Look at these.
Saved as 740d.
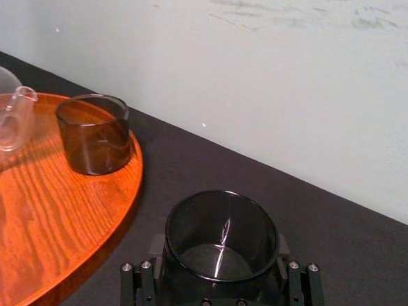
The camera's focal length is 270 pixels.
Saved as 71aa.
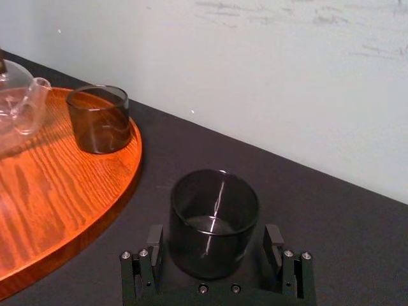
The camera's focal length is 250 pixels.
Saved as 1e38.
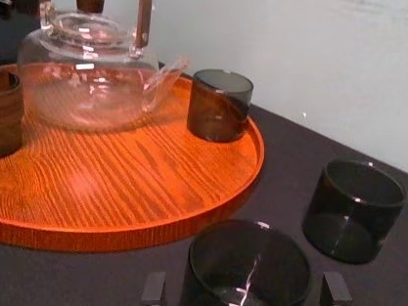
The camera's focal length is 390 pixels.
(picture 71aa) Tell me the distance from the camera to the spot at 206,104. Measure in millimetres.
375
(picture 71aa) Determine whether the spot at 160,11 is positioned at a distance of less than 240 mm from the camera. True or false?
False
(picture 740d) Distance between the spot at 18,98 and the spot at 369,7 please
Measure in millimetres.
302
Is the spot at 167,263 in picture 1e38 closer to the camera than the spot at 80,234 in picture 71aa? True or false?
False
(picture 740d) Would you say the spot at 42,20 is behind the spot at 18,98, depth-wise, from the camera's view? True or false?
True
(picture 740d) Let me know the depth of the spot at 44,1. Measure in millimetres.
440
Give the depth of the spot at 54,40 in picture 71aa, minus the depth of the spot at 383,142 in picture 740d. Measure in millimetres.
215
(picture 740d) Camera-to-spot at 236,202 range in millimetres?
185
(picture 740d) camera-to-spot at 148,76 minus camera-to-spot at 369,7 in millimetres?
161
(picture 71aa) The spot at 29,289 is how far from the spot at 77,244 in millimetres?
39
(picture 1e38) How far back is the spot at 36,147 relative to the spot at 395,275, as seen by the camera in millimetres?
74
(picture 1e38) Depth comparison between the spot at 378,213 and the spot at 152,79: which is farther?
spot at 152,79
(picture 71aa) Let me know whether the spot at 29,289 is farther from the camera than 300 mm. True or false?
False
